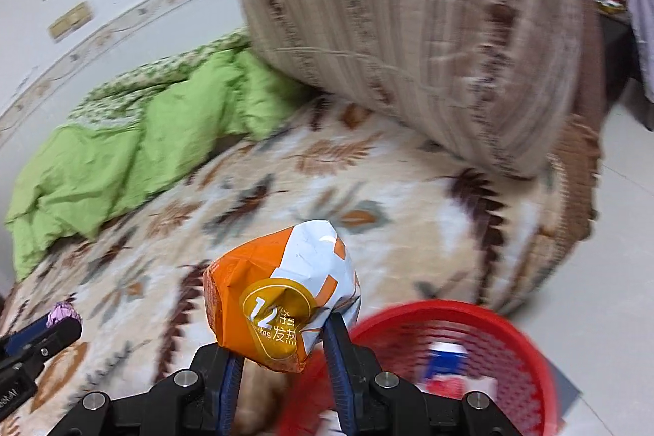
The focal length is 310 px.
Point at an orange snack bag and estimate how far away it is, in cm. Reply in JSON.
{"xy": [283, 294], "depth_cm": 9.8}
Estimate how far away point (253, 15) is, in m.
0.612
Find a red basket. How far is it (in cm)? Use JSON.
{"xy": [510, 334], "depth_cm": 18.0}
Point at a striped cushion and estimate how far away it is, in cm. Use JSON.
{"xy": [414, 32], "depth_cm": 27.2}
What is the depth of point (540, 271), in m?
0.331
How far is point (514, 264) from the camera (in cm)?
28.7
